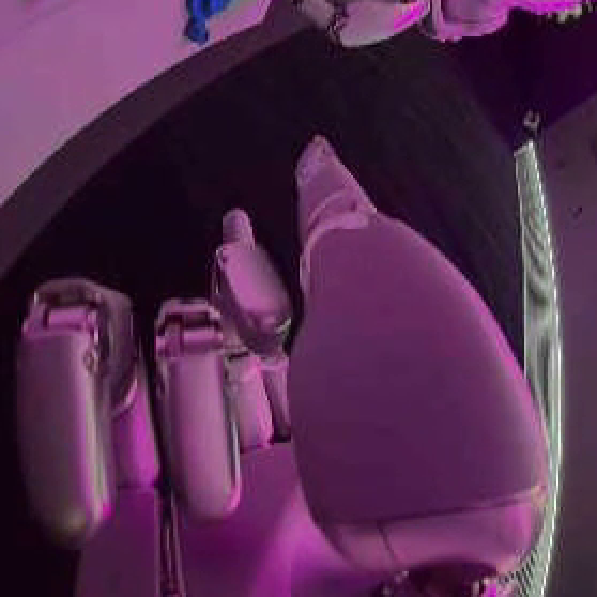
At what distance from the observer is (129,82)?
8.39 inches

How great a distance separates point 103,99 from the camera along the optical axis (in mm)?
198

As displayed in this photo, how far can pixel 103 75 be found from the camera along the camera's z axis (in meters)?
0.178

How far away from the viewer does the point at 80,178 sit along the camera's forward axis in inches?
9.91

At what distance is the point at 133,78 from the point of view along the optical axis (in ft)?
0.704

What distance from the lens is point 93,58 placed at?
156 millimetres

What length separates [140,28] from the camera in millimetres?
177

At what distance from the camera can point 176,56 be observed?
0.248 m
